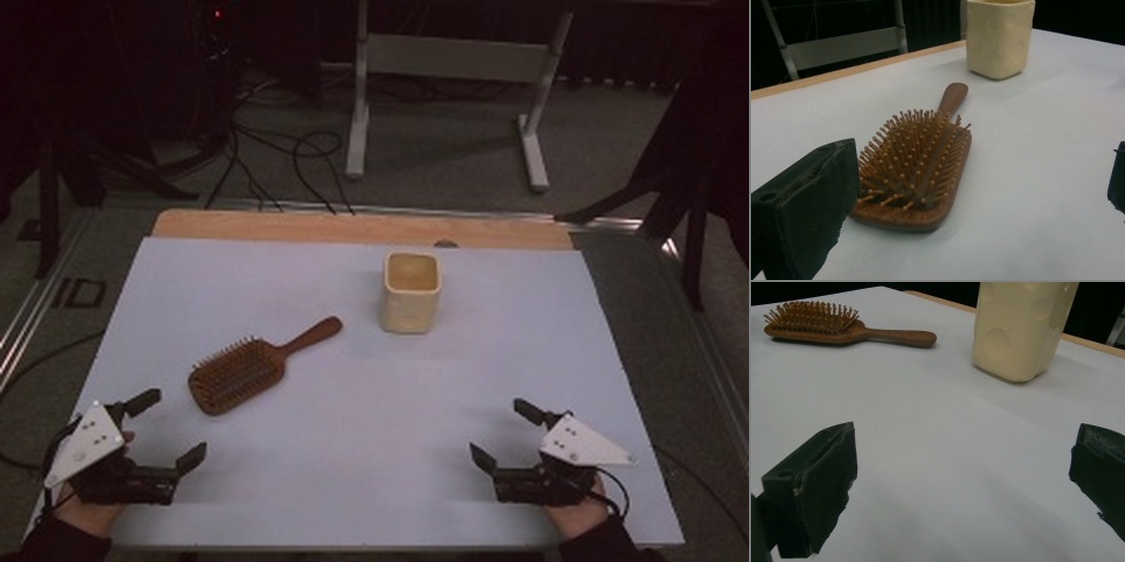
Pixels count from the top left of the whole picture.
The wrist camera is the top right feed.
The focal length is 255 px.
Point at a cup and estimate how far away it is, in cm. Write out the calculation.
Location: (999, 36)
Edges: (966, 39), (1029, 39)
Size in pixels = 1029 - 966 = 63 px
True size ≈ 9.8 cm
Distance = focal length × true size / size in pixels = 255 × 9.8 / 63 = 39.7 cm
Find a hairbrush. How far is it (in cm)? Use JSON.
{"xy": [917, 167], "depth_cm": 19.3}
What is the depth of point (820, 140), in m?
0.272
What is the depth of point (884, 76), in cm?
42.6
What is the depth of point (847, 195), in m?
0.081
